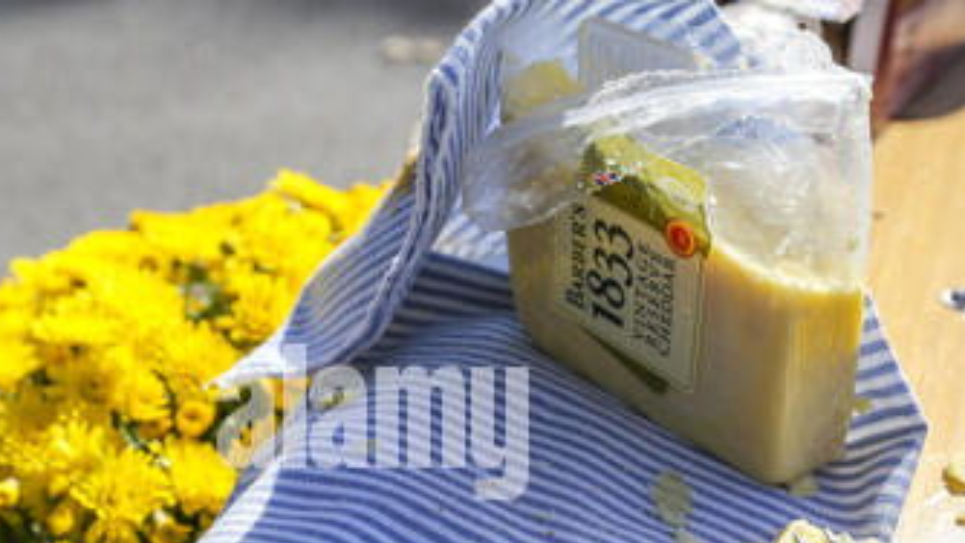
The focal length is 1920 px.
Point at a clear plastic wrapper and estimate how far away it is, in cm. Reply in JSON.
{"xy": [694, 235], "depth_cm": 49.5}
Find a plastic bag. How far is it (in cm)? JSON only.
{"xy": [720, 137], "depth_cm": 48.8}
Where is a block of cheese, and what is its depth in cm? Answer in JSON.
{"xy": [691, 310], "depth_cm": 50.8}
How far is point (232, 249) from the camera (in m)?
0.647
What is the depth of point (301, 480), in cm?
53.6
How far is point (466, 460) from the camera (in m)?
0.532
